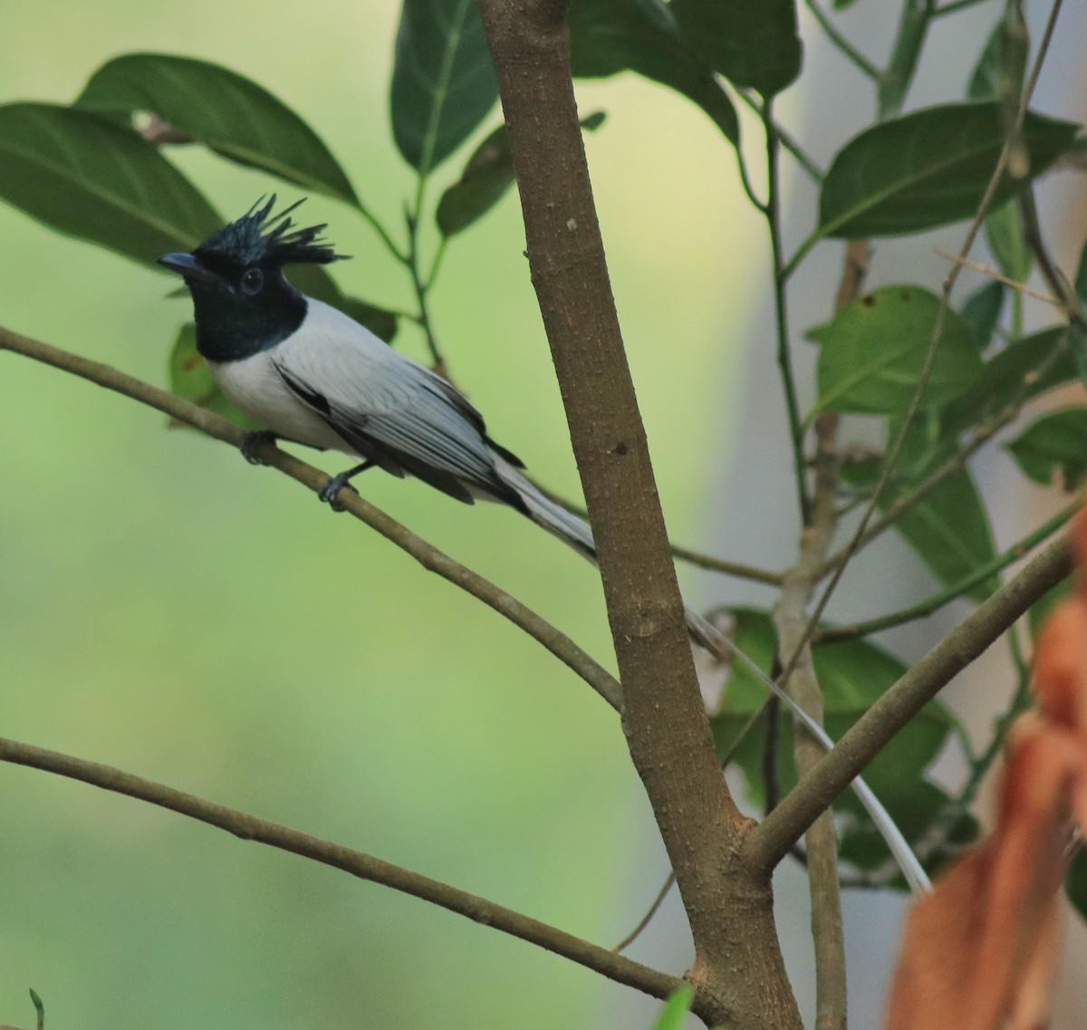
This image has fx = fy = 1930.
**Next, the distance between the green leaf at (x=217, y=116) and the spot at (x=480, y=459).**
14.7 centimeters

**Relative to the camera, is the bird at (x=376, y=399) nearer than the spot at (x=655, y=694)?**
no

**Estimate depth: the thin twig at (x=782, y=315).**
58.6 centimeters

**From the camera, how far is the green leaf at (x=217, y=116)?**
62.2 centimeters

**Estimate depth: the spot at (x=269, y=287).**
71.6 centimeters

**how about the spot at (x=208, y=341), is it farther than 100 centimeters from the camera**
no

